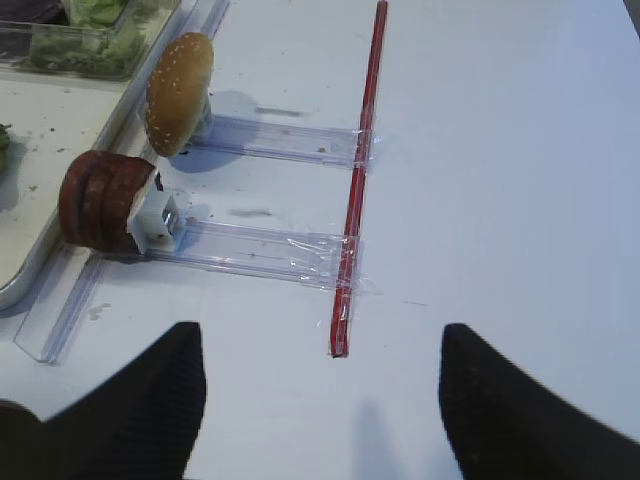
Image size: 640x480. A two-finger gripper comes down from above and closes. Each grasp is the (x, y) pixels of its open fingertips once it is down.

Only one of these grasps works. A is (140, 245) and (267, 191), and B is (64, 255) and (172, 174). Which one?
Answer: B

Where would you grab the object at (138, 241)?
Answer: [[44, 239], [184, 184]]

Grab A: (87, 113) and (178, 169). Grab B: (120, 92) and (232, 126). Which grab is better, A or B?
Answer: B

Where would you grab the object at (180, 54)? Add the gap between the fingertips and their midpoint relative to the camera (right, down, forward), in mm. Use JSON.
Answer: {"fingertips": [[137, 88], [229, 104]], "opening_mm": 68, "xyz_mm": [-99, -92, 349]}

